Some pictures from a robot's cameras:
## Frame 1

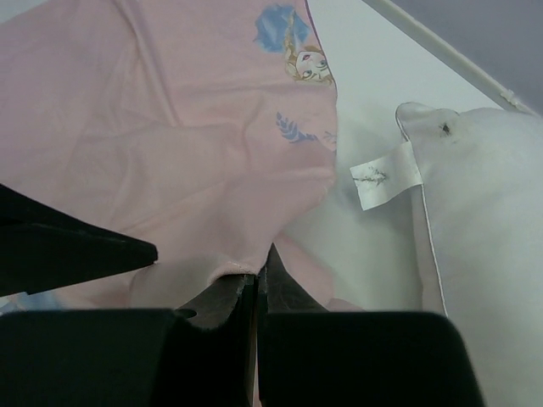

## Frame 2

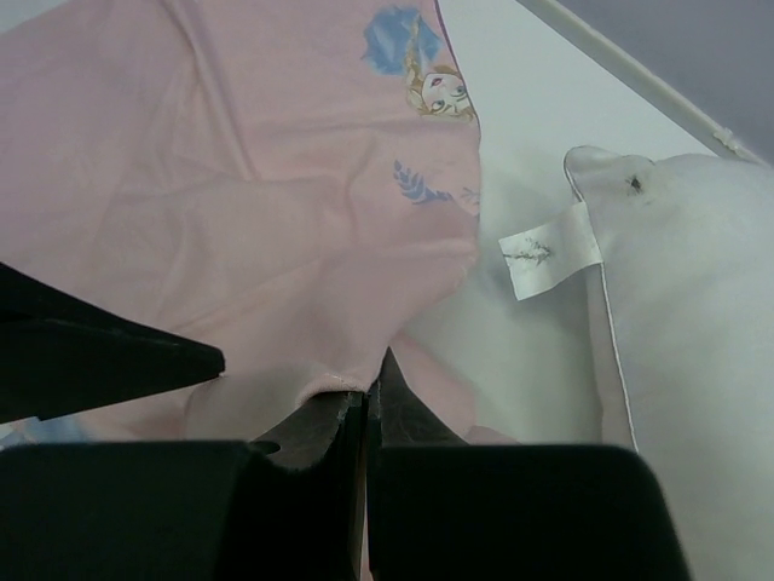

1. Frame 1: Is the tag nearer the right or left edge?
right
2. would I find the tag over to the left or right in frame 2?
right
